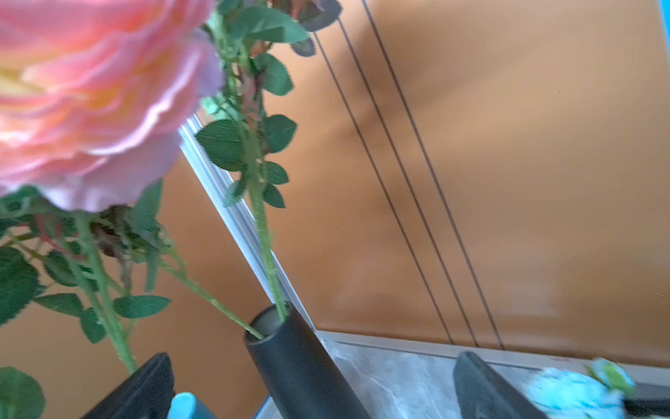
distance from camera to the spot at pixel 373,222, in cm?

46.5

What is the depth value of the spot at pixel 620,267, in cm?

33.1

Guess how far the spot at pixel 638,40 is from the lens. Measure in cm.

24.9

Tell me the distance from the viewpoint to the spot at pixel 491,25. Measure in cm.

28.6

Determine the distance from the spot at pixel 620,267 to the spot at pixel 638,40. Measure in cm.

20.9

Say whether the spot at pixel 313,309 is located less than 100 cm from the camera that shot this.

yep

